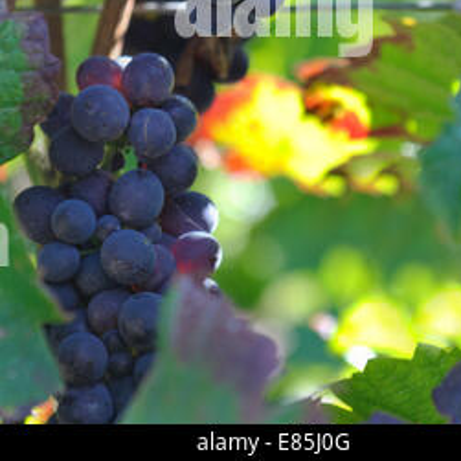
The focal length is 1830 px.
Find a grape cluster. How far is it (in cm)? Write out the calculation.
Position in the image: (118, 226)
Edges: (96, 421), (133, 57)
Size in the image = sqrt((133 - 96)^2 + (421 - 57)^2) = 366 px
Real size: about 9.9 cm
Distance = focal length * real size / size in the image = 1830 * 9.9 / 366 = 49.5 cm
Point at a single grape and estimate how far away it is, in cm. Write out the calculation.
Position in the image: (140, 320)
Edges: (134, 349), (144, 292)
Size in the image = sqrt((144 - 134)^2 + (349 - 292)^2) = 58 px
Real size: about 1.5 cm
Distance = focal length * real size / size in the image = 1830 * 1.5 / 58 = 47.3 cm
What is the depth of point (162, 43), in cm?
61.6
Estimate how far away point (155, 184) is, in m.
0.493
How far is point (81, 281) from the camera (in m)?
0.487
